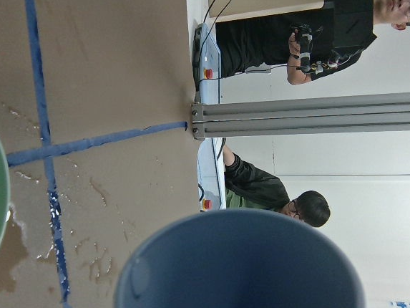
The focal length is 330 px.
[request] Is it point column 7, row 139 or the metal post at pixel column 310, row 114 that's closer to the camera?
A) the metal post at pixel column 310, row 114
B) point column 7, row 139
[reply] B) point column 7, row 139
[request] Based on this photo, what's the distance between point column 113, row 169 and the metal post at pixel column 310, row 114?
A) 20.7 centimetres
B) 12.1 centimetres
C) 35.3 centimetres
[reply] C) 35.3 centimetres
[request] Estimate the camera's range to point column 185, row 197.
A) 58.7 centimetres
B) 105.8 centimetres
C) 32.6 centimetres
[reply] A) 58.7 centimetres
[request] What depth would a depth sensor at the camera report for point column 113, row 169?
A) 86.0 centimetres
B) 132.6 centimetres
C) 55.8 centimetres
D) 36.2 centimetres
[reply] D) 36.2 centimetres
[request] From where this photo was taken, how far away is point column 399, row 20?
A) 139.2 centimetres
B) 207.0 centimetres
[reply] A) 139.2 centimetres
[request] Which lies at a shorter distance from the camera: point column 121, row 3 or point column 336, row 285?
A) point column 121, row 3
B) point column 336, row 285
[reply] B) point column 336, row 285
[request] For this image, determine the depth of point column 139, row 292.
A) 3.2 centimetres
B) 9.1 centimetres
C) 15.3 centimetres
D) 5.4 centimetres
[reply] C) 15.3 centimetres
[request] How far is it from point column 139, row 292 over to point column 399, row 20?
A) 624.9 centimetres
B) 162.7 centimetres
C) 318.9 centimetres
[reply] B) 162.7 centimetres
